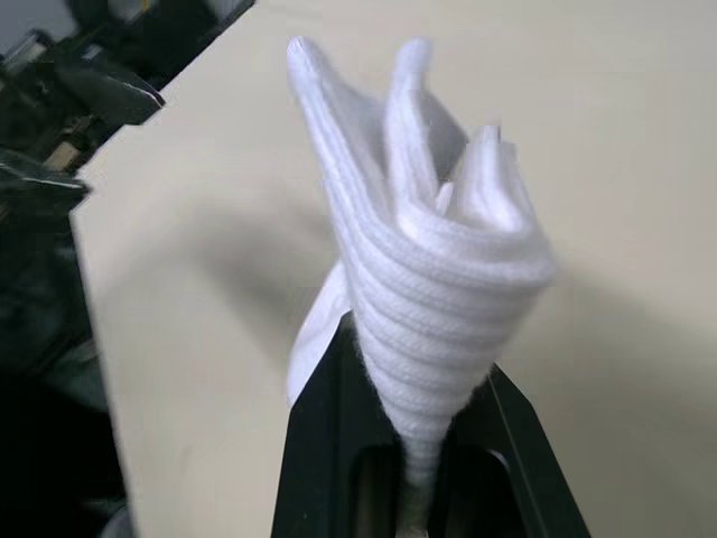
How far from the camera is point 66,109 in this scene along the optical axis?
20.5cm

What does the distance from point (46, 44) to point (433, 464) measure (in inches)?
10.21

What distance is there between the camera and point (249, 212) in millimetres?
362

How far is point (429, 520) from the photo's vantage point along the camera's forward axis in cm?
6.4

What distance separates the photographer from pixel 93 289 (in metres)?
0.415

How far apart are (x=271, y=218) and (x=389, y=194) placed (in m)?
0.292

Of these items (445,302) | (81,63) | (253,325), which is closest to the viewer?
(445,302)

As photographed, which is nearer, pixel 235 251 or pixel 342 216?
pixel 342 216

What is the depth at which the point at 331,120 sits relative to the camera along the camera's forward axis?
0.214 feet

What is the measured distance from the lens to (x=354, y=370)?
0.066 meters

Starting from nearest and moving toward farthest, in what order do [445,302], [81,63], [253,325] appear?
[445,302]
[81,63]
[253,325]

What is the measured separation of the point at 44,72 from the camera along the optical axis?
19.7cm

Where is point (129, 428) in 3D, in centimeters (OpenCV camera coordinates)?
(-15.3, 10.8, 29.2)

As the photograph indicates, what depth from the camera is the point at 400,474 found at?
2.42 inches

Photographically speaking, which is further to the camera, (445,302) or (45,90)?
(45,90)

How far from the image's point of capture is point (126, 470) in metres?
0.275

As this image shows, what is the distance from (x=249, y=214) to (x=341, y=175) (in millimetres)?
312

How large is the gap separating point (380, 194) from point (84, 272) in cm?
47.2

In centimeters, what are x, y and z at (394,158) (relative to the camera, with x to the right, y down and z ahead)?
(0.5, -1.6, 6.3)

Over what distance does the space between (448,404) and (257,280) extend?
265mm

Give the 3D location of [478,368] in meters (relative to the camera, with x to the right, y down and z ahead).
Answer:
(0.016, 0.013, 0.058)

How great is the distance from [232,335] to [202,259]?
93mm

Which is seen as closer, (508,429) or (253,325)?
(508,429)
